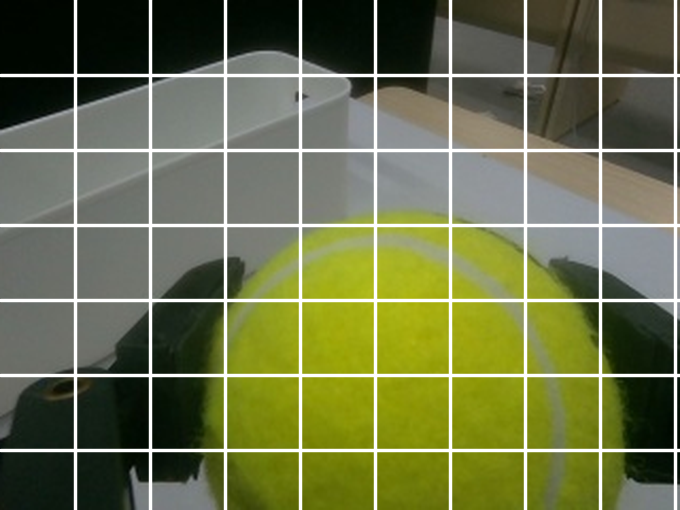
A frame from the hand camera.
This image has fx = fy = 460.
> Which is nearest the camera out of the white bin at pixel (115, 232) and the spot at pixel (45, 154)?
The white bin at pixel (115, 232), it seems.
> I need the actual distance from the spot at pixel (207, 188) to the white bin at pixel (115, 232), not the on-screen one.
Just about 0.047 m.
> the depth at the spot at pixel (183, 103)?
Somewhere near 0.295 m.
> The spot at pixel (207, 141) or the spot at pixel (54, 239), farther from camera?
I'd go with the spot at pixel (207, 141).
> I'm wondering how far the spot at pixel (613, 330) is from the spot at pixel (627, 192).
I get 0.359 m.
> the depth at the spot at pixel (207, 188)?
About 0.231 m.
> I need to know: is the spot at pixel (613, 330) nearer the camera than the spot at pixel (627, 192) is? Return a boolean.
true
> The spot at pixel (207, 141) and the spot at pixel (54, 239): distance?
Approximately 0.145 m.
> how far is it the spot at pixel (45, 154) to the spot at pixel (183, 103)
About 0.085 m, straight-line.
